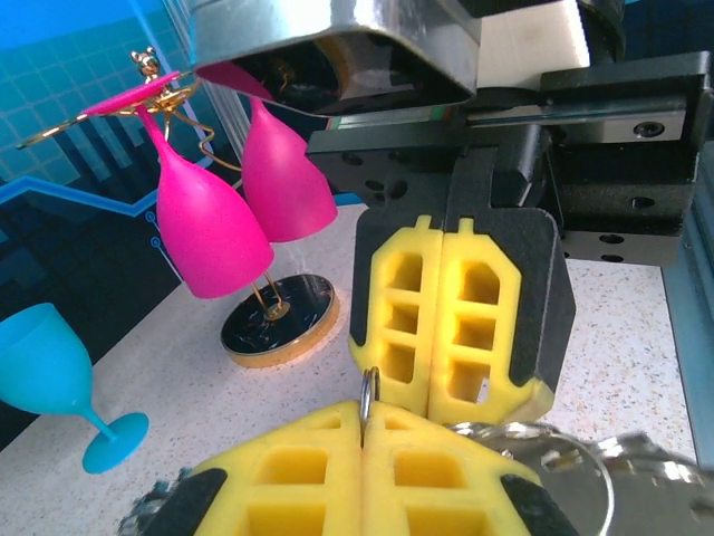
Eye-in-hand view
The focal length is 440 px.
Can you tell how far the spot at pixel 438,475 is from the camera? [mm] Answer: Estimated at 73 mm.
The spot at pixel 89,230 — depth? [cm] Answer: About 63.7 cm.
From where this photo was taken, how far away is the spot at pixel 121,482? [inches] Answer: It's about 16.7 in away.
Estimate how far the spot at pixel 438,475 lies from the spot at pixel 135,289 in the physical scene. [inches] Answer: It's about 28.6 in.
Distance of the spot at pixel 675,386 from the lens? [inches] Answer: Approximately 12.7 in.
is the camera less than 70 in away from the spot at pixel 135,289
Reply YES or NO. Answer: YES
